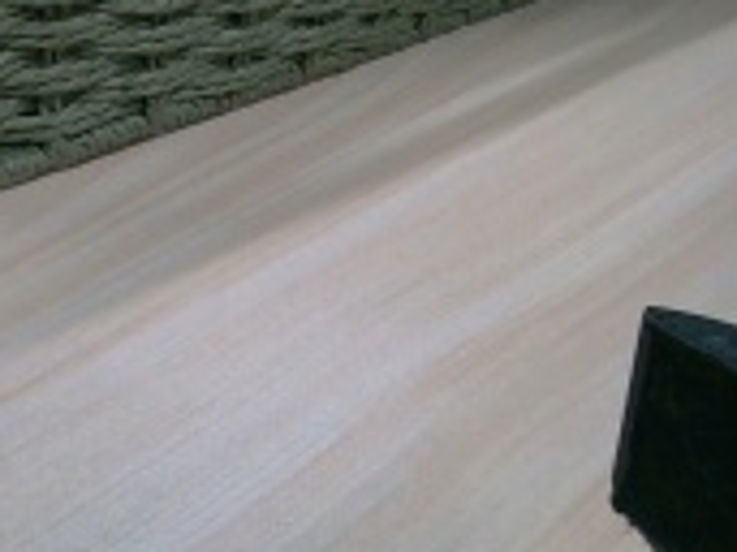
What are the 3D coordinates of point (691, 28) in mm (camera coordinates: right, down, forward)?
(112, -88, 366)

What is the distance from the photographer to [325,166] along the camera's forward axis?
0.837 ft

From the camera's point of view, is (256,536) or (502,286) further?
(502,286)

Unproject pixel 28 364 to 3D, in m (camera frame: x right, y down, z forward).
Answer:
(-0.069, 0.018, 0.182)

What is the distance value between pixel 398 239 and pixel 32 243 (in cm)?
9.1

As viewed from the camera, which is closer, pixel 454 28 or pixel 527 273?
pixel 527 273

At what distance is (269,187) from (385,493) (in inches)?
3.58

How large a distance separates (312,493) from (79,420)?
0.05m

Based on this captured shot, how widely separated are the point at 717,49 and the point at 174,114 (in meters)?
0.21

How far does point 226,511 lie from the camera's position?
6.79 inches

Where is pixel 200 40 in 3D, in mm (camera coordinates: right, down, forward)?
(-43, -60, 236)

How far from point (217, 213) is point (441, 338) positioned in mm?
62

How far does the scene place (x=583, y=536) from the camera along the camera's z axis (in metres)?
0.19

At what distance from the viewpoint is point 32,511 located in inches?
6.31

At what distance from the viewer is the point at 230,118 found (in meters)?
0.26

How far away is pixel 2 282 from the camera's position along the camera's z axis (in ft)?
0.64

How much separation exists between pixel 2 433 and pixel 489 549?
3.75 inches

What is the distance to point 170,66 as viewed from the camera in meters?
0.23

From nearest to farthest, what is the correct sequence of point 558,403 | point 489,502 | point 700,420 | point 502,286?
point 700,420 → point 489,502 → point 558,403 → point 502,286

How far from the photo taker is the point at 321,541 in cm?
17.4

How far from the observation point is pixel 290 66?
10.59 inches

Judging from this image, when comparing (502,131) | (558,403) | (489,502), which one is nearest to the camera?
(489,502)

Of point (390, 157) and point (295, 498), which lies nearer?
point (295, 498)
